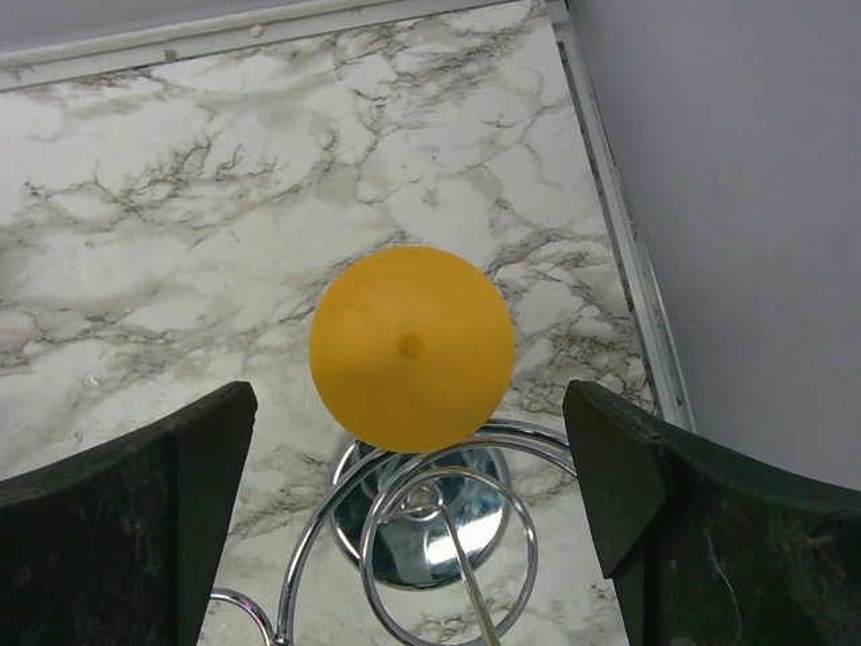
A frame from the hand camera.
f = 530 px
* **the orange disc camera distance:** 19.2 cm
